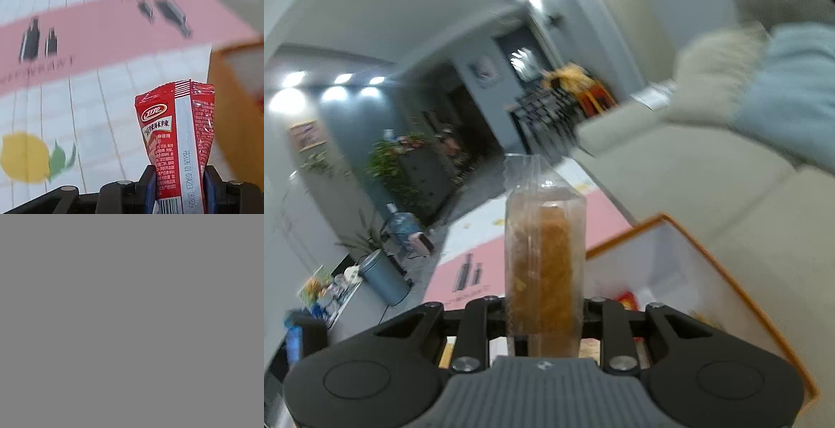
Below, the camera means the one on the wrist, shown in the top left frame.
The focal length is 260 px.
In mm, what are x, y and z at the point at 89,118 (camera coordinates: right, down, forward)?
(-56, 15, 342)

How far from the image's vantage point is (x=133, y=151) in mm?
301

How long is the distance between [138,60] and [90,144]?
0.537 ft

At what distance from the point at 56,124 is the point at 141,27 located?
0.249 meters

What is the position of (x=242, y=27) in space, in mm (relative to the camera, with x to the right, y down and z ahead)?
(208, -156, 454)

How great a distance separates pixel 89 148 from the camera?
311 millimetres

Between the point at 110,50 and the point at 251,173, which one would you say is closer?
the point at 251,173

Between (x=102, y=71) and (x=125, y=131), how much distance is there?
0.126 m

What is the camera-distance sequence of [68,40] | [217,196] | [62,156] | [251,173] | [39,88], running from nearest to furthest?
[217,196] → [251,173] → [62,156] → [39,88] → [68,40]

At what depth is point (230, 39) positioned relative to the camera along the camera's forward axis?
42.8 cm

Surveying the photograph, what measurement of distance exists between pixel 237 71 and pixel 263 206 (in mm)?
216

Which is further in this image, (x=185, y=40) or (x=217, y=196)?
(x=185, y=40)

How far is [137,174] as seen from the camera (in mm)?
281

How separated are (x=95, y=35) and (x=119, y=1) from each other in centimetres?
14.5

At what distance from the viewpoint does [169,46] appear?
429 millimetres

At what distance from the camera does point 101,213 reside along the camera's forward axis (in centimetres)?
8.0

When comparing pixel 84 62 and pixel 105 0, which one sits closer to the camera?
pixel 84 62

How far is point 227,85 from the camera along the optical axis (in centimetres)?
22.7

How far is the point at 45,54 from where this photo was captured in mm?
455

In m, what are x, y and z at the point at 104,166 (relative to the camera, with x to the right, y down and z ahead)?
(-0.033, 0.067, 0.292)

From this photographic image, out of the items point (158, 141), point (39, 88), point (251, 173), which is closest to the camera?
point (158, 141)

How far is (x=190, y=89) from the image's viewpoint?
153mm

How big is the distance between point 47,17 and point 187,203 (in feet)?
1.835
